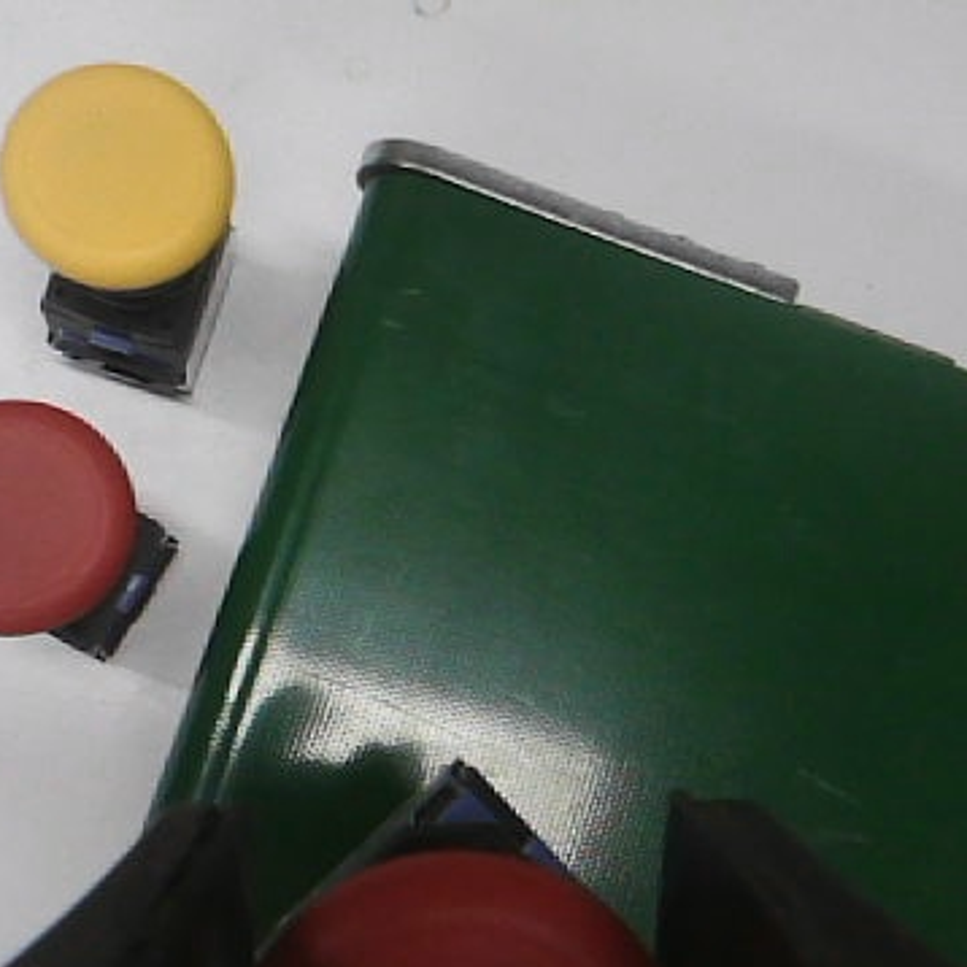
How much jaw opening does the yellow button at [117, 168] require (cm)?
3.8 centimeters
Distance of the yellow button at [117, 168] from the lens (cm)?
22.0 centimeters
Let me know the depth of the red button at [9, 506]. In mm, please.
211 millimeters
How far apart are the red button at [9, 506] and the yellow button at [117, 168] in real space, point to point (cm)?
5.9 centimeters
